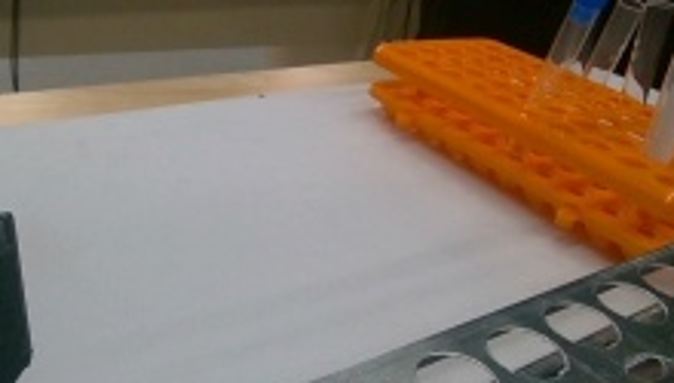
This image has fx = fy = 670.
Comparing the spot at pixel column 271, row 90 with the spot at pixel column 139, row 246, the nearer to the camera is the spot at pixel column 139, row 246.
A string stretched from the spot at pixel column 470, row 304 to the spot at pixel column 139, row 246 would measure 15.4 centimetres.
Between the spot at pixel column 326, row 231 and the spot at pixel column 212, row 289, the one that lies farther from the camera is the spot at pixel column 326, row 231.
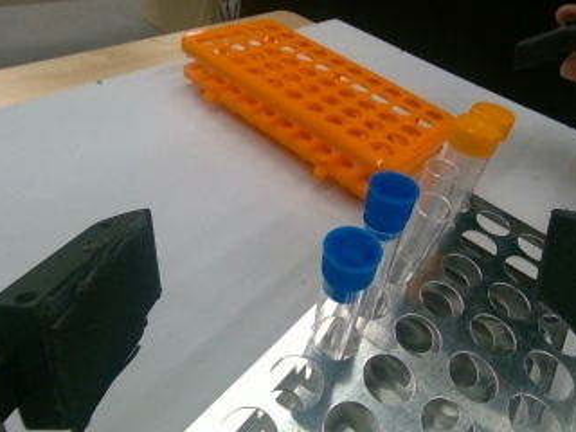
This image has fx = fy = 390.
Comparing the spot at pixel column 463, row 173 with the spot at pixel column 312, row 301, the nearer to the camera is the spot at pixel column 463, row 173.
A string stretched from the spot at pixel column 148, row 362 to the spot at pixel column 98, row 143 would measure 19.4 centimetres.
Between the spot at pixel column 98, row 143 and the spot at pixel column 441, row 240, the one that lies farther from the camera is the spot at pixel column 98, row 143.
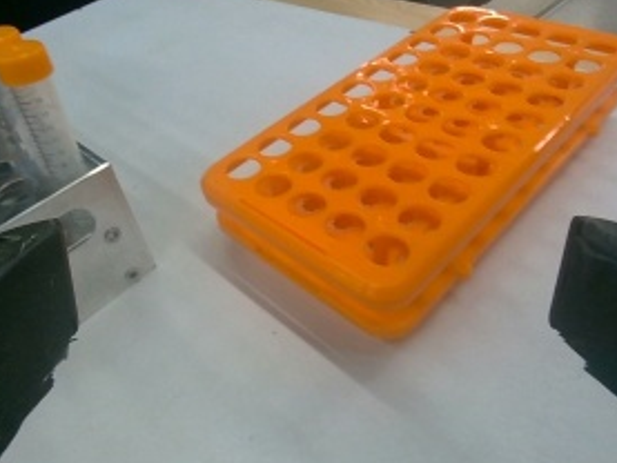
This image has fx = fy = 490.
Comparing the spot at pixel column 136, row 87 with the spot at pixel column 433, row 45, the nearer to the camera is the spot at pixel column 433, row 45.
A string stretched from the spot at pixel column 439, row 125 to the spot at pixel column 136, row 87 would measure 28.7 centimetres.
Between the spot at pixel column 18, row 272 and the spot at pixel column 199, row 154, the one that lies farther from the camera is the spot at pixel column 199, row 154.
